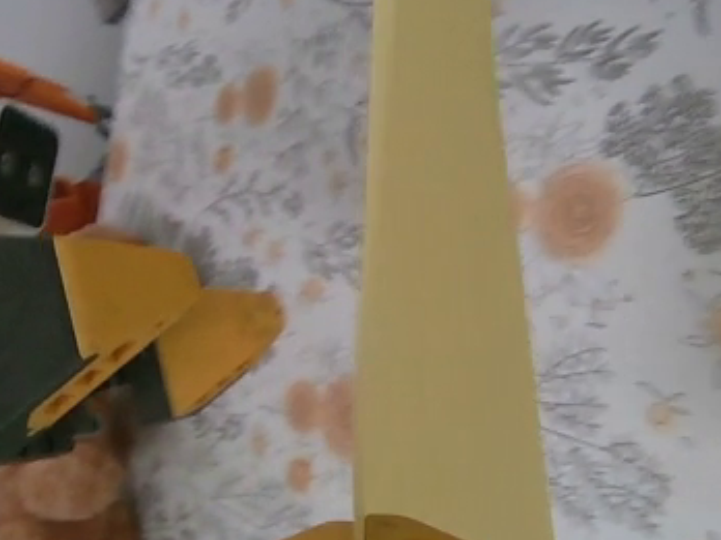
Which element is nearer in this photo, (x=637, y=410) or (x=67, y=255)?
(x=67, y=255)

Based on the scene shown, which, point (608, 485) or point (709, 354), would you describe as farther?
point (608, 485)

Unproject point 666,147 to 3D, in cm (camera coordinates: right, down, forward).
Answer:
(11.7, -4.7, 31.1)

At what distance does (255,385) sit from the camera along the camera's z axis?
509 mm

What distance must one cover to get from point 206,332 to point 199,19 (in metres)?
0.341

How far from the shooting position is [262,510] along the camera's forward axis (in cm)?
49.5

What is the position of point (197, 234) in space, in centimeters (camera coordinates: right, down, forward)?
(-11.5, -2.5, 57.8)

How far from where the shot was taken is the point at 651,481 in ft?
1.002

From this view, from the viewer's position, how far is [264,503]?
0.494 m

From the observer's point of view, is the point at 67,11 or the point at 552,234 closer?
the point at 552,234

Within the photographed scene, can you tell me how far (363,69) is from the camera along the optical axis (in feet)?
1.483

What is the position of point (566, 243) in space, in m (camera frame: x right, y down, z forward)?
(0.086, -0.011, 0.342)

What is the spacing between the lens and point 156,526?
593 millimetres

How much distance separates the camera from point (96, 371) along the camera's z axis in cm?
23.3

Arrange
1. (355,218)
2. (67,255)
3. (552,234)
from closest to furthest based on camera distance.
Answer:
(67,255), (552,234), (355,218)

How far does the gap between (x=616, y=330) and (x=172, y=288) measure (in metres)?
0.176

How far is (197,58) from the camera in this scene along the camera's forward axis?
1.960ft

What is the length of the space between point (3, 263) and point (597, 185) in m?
0.226

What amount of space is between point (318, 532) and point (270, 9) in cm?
48.7

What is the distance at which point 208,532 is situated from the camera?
53.8 cm

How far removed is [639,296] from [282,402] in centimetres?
24.0

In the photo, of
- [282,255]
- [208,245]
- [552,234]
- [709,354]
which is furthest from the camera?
[208,245]

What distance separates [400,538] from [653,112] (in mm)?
271
